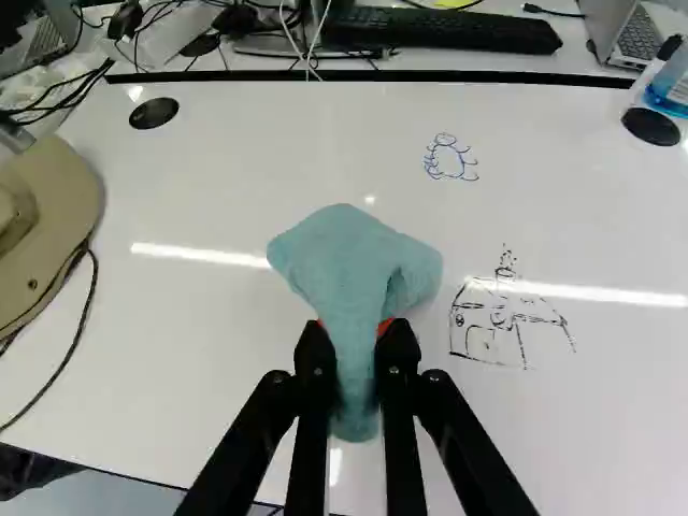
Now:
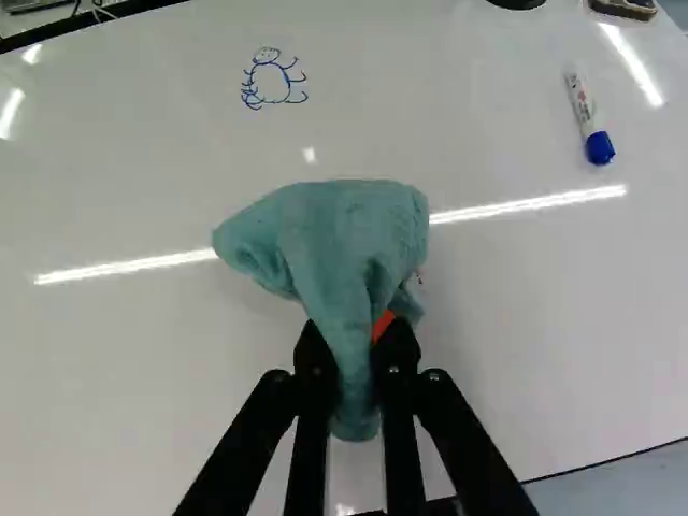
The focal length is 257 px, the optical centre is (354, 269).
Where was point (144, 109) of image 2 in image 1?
[346, 158]
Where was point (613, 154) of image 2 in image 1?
out of view
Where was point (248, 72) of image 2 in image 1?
[430, 149]
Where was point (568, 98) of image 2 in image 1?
out of view
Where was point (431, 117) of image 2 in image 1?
[583, 217]
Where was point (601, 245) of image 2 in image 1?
out of view
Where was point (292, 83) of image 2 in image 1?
[466, 164]
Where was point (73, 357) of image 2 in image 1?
[275, 335]
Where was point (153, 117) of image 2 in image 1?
[353, 166]
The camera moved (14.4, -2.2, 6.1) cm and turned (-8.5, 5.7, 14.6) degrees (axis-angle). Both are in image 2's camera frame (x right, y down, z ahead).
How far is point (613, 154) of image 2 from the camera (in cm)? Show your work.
Match in image 1: out of view, so can't triangulate
Estimated depth ≈ 22.5 cm
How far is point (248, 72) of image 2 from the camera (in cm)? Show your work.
Match in image 1: (430, 149)
Lens distortion: small
With the camera's turn undone = (430, 149) rotated by (8.5, -5.7, -14.6) degrees = (369, 88)
Parallax in x = 369 - 248 = 121 px
Pixels from centre = 369 - 354 = 15 px
Depth = (focal length × move right - pixels from centre × move ahead) / parallax = (257 × 14.4 - 15 × 6.1) / 121 = (3700.8 - 91.5) / 121 = 3609.3 / 121 = 29.8 cm
